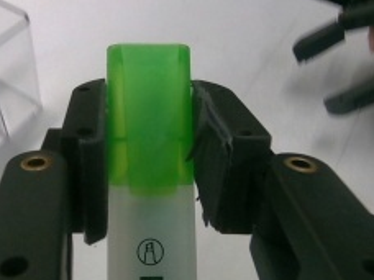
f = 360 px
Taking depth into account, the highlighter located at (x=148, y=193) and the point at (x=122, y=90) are 3cm apart.
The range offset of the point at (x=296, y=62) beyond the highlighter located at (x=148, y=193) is 30cm.
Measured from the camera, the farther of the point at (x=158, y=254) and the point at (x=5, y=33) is the point at (x=5, y=33).
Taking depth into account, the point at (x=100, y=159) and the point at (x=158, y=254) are 3cm apart.
